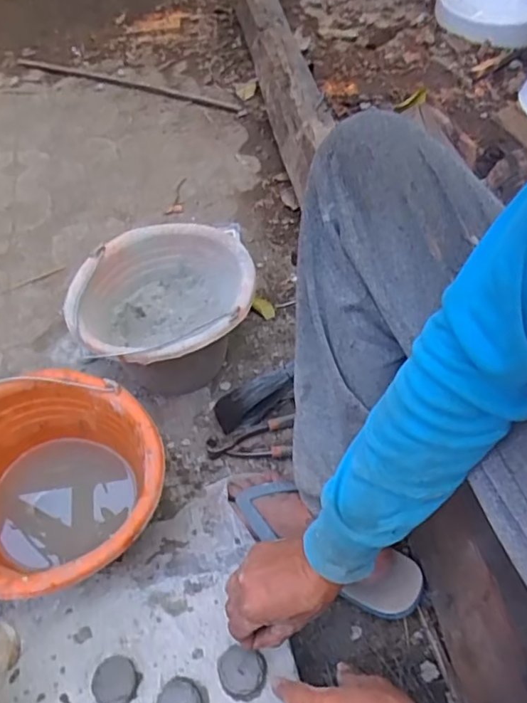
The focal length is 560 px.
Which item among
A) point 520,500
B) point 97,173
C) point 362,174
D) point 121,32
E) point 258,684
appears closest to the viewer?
point 520,500

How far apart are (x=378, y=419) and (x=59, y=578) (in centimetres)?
34.1

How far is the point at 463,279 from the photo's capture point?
0.402m

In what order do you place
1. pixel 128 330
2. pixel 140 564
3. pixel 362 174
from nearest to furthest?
pixel 362 174, pixel 140 564, pixel 128 330

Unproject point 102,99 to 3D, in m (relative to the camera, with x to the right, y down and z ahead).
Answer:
(-0.390, -0.609, 1.377)

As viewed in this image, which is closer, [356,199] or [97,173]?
[356,199]

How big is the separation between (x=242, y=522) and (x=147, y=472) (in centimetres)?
14.2

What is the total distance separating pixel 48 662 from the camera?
0.565 metres

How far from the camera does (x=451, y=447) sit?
0.433 metres

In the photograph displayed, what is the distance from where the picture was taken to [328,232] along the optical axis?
0.507m

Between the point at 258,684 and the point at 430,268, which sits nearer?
the point at 430,268

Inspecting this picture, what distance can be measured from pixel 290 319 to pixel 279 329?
0.092ft

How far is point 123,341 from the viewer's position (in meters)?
0.849

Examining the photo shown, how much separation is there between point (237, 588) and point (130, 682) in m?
0.152

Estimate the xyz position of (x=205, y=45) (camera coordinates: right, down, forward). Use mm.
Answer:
(-153, -802, 1505)

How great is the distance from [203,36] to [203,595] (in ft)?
4.751

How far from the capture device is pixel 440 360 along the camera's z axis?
1.343 feet

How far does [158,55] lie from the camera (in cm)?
150.6

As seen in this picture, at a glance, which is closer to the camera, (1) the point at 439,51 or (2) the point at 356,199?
(2) the point at 356,199

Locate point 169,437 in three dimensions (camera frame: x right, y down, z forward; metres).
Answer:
(-0.135, 0.125, 0.808)

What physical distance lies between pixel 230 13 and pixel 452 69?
0.629 m

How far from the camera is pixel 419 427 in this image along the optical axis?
0.429m

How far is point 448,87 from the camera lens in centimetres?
136.0
